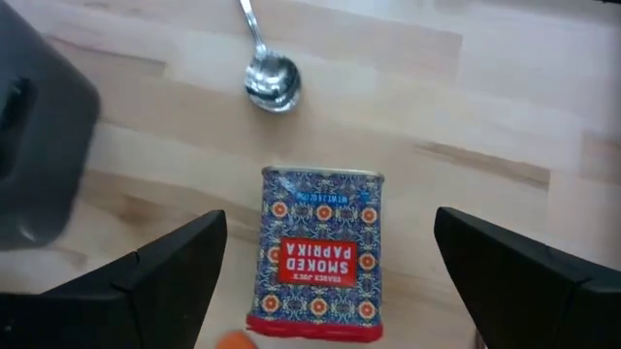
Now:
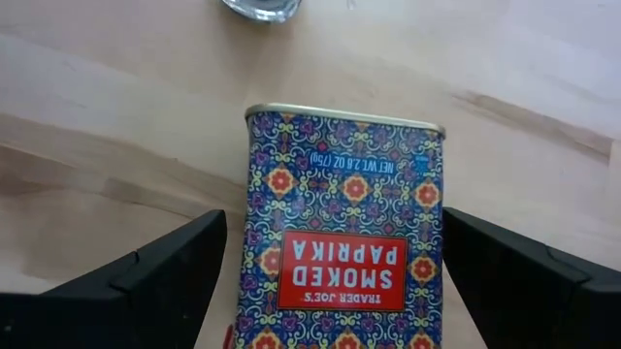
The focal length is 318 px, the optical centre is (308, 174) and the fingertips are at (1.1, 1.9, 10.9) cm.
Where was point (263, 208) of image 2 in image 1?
[269, 225]
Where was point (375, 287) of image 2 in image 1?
[337, 272]
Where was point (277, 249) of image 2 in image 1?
[278, 248]
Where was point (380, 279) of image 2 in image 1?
[340, 267]
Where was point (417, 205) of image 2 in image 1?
[363, 221]
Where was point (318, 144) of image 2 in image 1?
[301, 188]
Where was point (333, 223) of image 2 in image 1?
[311, 233]
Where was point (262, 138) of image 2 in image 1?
[269, 185]
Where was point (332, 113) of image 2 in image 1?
[308, 169]
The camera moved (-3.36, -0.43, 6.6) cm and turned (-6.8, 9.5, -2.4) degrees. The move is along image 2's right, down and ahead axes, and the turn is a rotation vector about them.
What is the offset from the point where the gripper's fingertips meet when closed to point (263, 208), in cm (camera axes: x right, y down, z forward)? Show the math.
Same point in image 1: (269, 225)
Lens distortion: small
Without the rotation = (269, 225) rotated by (6.8, -9.5, 2.4) degrees = (213, 185)
Shift in x = 213 − 263 = -50 px
Pixels from centre = 213 − 308 = -95 px
Depth = (focal length × move right − pixels from centre × move ahead) / shift = (318 × (-3.36) − (-95) × 6.6) / (-50) = (-1068.48 − (-627)) / (-50) = -441.48 / (-50) = 8.8 cm
Right of the camera = (x − centre x) × depth / focal length = (263 − 308) × 8.8 / 318 = -1.2 cm
Down from the camera = (y − centre y) × depth / focal length = (208 − 174) × 8.8 / 318 = 0.9 cm
Offset = (right, down, depth) − fingertips = (-1.2, 0.9, 8.8) − (1.1, 1.9, 10.9) = (-2.3, -1.0, -2.1) cm
Would closing now pinch that exact spot? maybe
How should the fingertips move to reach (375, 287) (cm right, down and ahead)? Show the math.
Same point in image 1: (337, 272)
Lens distortion: small
Without the rotation = (337, 272) rotated by (6.8, -9.5, 2.4) degrees = (281, 232)
Shift in x = 281 − 375 = -94 px
Pixels from centre = 281 − 308 = -27 px
Depth = (focal length × move right − pixels from centre × move ahead) / shift = (318 × (-3.36) − (-27) × 6.6) / (-94) = (-1068.48 − (-178.2)) / (-94) = -890.28 / (-94) = 9.5 cm
Right of the camera = (x − centre x) × depth / focal length = (375 − 308) × 9.5 / 318 = 2.0 cm
Down from the camera = (y − centre y) × depth / focal length = (287 − 174) × 9.5 / 318 = 3.4 cm
Offset = (right, down, depth) − fingertips = (2.0, 3.4, 9.5) − (1.1, 1.9, 10.9) = (0.9, 1.5, -1.4) cm
Would closing now pinch that exact spot? yes
